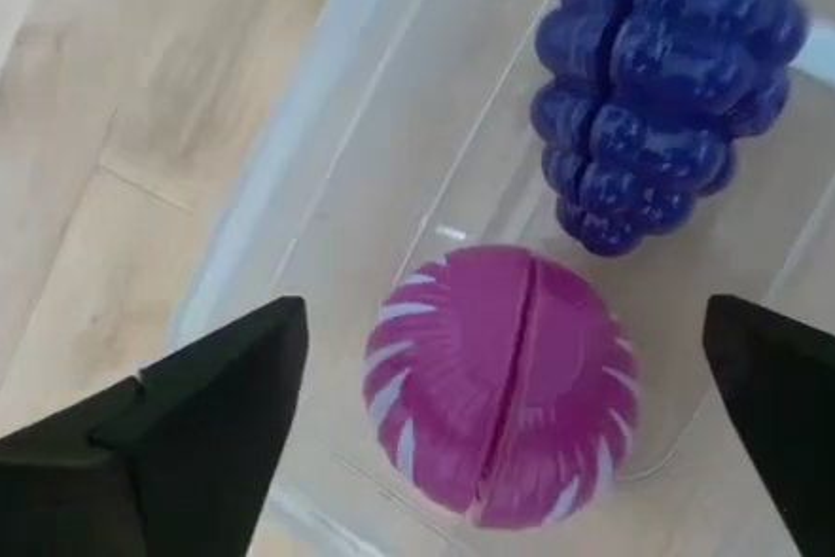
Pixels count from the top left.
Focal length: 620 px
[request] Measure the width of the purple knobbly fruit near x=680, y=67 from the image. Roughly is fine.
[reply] 13 mm
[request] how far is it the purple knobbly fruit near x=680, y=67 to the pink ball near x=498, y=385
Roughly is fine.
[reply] 62 mm
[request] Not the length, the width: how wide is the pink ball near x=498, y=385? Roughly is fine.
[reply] 51 mm
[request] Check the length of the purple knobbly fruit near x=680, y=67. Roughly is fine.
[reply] 24 mm
